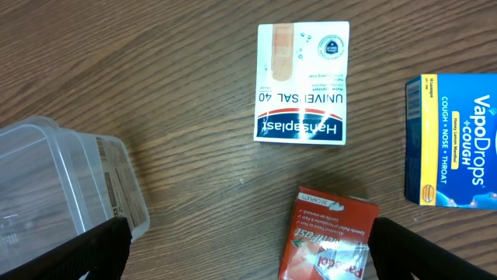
(1) Is the container near (x=70, y=187) left or right of the fingertips from this viewpoint? Format: JSON
Solution: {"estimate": "left"}
(2) Answer left or right: which side of the hand is the red box near (x=327, y=250) on in the photo? Format: JSON
Solution: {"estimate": "right"}
(3) Tell me if the container near (x=70, y=187) is up or down from the red box near (x=327, y=250) in this photo. Format: JSON
Solution: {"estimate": "up"}
